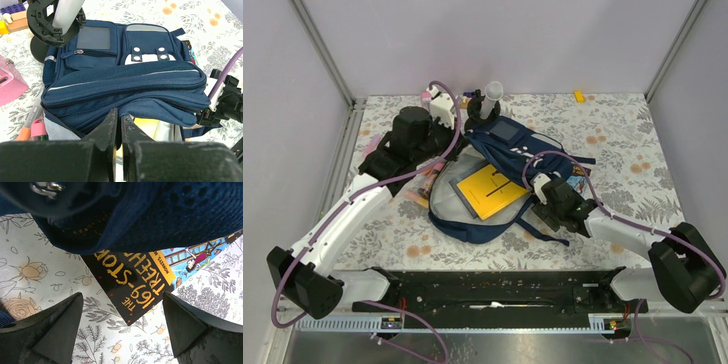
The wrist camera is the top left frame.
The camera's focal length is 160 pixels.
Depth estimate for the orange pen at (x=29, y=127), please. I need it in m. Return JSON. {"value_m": 0.394}
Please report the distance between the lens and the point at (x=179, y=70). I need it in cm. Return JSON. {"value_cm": 20.5}
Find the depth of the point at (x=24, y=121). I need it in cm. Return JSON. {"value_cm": 39.8}
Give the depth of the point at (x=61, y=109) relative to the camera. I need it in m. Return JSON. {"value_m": 0.194}
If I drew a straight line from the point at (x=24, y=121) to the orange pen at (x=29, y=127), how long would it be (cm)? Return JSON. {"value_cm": 2.0}
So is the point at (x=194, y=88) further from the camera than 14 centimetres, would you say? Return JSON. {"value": true}
